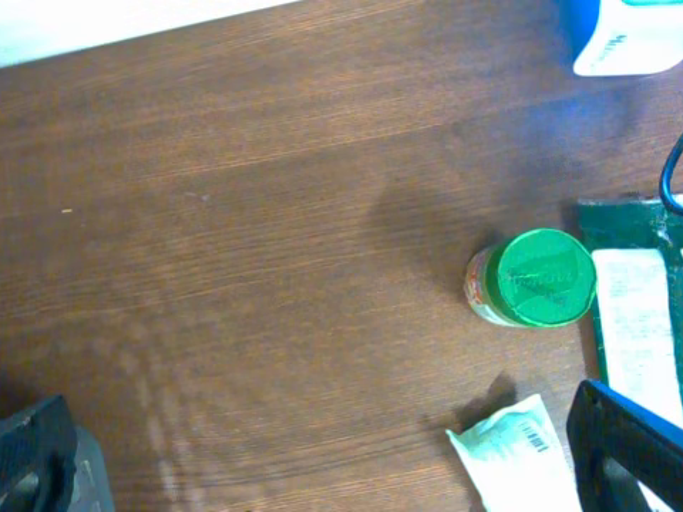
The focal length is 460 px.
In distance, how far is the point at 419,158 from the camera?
1.355ft

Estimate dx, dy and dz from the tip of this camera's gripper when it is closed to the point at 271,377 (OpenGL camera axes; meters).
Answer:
(-0.052, -0.069, -0.290)

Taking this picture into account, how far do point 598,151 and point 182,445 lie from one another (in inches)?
17.19

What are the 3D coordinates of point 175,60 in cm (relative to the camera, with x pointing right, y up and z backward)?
(-15.6, 18.4, -42.3)

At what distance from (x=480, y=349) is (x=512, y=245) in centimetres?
11.2

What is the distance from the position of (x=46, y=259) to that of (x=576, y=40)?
505mm

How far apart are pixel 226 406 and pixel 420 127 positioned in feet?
0.966

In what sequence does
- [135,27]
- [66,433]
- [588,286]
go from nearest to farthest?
[66,433] < [588,286] < [135,27]

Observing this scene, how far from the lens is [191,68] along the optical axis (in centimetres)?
42.2

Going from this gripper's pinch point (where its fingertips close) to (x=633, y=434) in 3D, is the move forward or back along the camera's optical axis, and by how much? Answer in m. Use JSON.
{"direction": "back", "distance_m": 0.020}

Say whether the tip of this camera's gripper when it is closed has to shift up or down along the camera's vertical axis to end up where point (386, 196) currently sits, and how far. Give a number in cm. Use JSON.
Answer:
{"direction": "up", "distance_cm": 8.5}

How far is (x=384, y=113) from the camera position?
41.8 cm

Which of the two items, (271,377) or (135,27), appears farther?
(135,27)

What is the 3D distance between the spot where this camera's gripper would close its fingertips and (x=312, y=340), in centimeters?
29.8

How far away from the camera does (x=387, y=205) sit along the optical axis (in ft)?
1.335

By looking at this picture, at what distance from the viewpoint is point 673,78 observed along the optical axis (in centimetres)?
42.6

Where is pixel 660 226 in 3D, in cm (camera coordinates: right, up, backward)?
(26.0, 2.4, -39.3)

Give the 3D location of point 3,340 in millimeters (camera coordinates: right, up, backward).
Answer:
(-299, -75, -386)

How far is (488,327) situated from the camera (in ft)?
1.292

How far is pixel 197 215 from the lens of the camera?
0.404 meters

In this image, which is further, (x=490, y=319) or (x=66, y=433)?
(x=490, y=319)

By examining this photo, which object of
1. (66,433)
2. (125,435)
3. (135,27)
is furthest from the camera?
(135,27)

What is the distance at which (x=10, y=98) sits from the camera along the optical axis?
41.6 centimetres

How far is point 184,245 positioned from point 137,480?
201 millimetres

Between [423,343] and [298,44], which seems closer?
[423,343]

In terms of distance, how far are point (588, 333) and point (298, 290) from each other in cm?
24.4

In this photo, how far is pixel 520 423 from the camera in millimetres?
361
